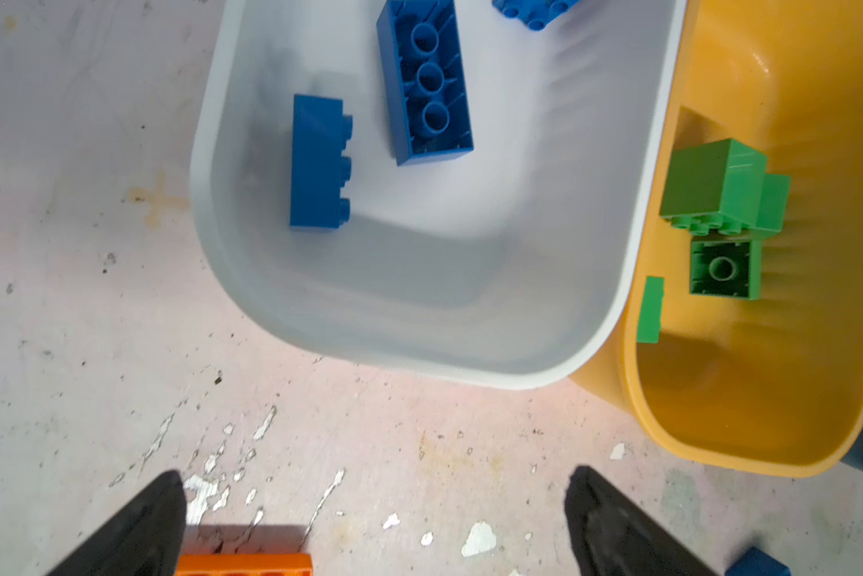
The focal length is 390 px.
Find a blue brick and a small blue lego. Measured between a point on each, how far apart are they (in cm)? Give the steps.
Blue brick: pixel (417, 23), depth ≈ 17.6 cm
Small blue lego: pixel (320, 125), depth ≈ 15.1 cm
Gap in the image plane ≈ 6.4 cm
Depth gap = 17.6 − 15.1 = 2.5 cm
Total distance = √(gap in the image plane² + depth gap²) = √(6.4² + 2.5²) = 6.9 cm
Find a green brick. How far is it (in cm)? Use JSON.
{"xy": [726, 265], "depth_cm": 23.1}
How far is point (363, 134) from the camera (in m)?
0.188
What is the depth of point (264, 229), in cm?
17.6
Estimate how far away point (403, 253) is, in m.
0.194
